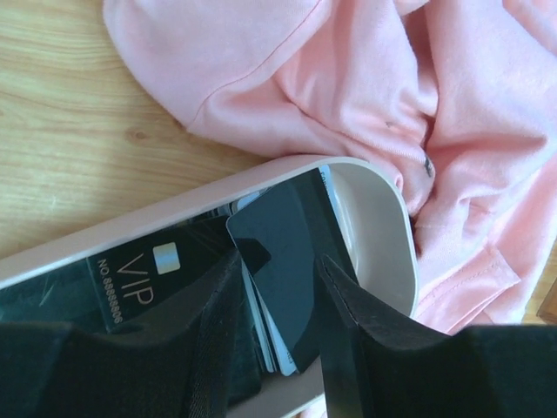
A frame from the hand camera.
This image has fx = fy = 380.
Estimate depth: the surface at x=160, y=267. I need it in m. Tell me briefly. It's roughly 0.141 m from the lens.
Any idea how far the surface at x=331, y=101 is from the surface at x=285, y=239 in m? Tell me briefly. Roughly 0.062 m in a straight line.
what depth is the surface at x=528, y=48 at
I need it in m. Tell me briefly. Around 0.157 m.
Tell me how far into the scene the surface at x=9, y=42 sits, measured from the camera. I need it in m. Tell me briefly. Approximately 0.135 m.
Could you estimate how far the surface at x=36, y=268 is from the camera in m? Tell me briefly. It's roughly 0.112 m from the lens.
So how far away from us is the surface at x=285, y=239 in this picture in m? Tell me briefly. Roughly 0.160 m from the viewpoint.
